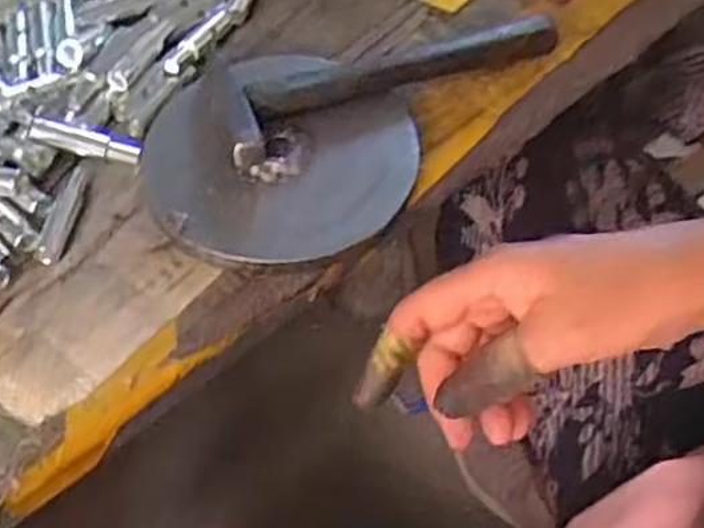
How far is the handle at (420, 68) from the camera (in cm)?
42.3
